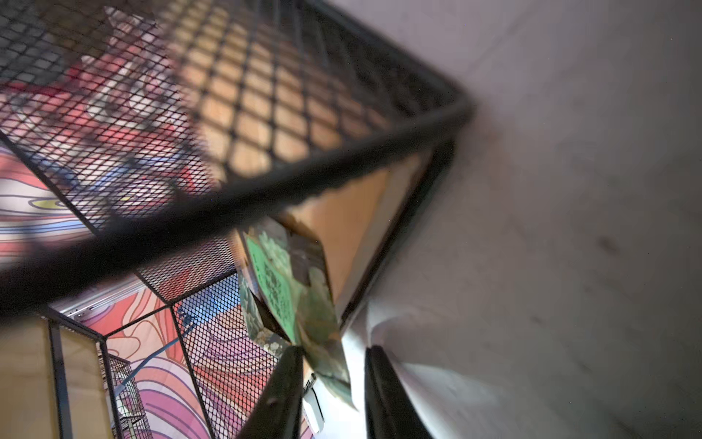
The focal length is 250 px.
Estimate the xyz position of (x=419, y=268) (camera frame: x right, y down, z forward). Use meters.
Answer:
(0.019, 0.011, 0.061)

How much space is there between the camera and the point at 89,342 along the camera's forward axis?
235 mm

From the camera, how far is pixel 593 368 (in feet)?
0.123

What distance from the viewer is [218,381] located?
60.9 cm

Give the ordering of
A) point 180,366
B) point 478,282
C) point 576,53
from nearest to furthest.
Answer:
point 576,53, point 478,282, point 180,366

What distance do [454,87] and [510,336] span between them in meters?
0.044

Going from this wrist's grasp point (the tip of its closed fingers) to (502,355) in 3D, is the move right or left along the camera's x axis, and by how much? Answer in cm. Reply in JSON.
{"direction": "right", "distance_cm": 3.2}

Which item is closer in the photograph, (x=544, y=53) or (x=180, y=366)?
(x=544, y=53)

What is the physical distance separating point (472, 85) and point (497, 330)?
0.043 meters

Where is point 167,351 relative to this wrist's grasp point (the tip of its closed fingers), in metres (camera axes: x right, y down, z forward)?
(-0.444, 0.261, 0.527)

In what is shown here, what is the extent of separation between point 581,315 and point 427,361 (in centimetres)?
4.7

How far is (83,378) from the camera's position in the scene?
206 mm

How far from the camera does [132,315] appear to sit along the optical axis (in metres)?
0.665

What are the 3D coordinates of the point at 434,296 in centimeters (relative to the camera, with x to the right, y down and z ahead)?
(2.3, 1.8, 6.1)

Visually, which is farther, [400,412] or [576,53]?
[400,412]

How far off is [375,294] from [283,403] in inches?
1.56

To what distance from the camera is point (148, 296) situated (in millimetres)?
702

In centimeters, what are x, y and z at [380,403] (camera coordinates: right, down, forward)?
(1.1, 4.9, 7.1)

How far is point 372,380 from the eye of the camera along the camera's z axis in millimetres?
78

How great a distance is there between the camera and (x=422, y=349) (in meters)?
0.074

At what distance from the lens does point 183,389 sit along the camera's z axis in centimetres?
58.7

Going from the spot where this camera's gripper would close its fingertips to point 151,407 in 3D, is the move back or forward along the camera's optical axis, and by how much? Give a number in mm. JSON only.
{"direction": "forward", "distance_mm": 458}

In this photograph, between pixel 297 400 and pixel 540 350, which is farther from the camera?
pixel 297 400

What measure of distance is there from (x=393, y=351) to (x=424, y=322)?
0.028 meters

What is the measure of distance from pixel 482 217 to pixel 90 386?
1.059ft

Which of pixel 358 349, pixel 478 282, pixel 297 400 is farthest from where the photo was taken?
pixel 358 349

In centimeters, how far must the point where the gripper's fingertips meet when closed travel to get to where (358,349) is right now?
2.6
